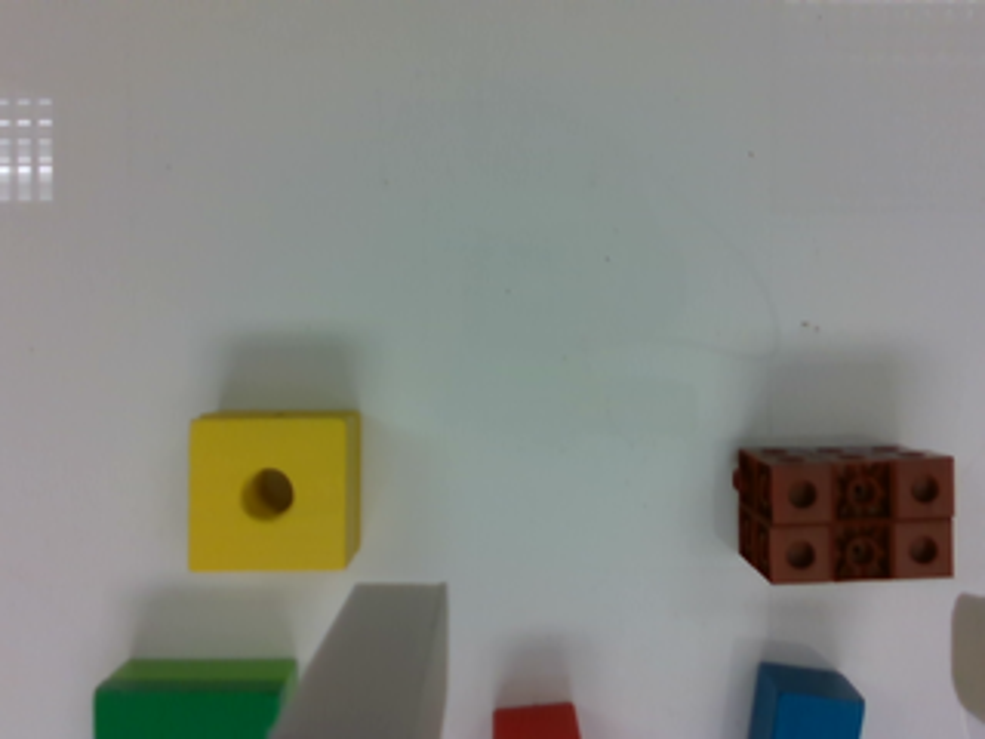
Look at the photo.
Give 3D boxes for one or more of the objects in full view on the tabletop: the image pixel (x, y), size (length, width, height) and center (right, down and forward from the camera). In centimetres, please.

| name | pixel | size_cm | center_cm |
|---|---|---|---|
| brown block | [783, 488] | [2.2, 2.1, 3.9] | [9.3, 3.7, 31.1] |
| brown block | [780, 552] | [2.3, 1.9, 3.8] | [9.3, 5.6, 31.3] |
| yellow block | [269, 491] | [5.2, 4.9, 3.1] | [-7.0, 3.8, 31.7] |

